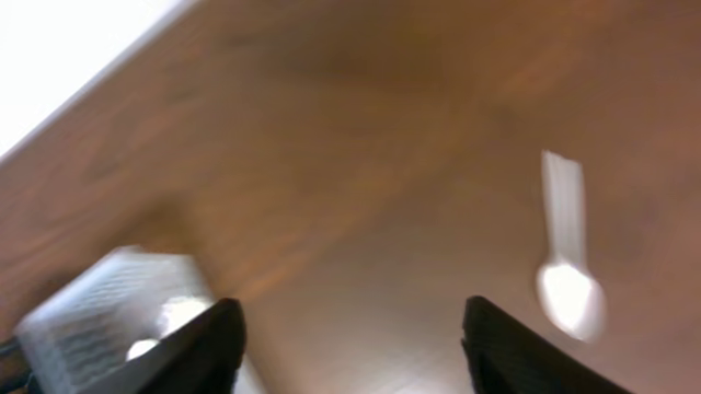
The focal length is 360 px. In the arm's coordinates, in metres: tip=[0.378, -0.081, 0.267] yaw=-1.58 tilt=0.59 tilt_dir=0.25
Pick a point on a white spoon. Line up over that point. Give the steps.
White spoon: at (571, 293)
Where the gripper would land: (394, 267)
Error right in the picture ≈ 0.166 m
Error up in the picture ≈ -0.024 m
Picture right, in the arm's axes = (cos(yaw), sin(yaw)) = (cos(-1.58), sin(-1.58)) = (-0.009, -1.000)
Picture up, in the arm's axes = (-sin(yaw), cos(yaw)) = (1.000, -0.009)
Move = error right × picture right + error up × picture up = 0.166 × (-0.009, -1.000) + (-0.024) × (1.000, -0.009) = (-0.025, -0.166) m
Goal = tip + move = (0.378, -0.081) + (-0.025, -0.166) = (0.353, -0.247) m
Length of the move = √((-0.025)² + (-0.166)²) = 0.168 m
Lined up to begin with (within 0.02 m)? 0.168 ≥ 0.02, so no
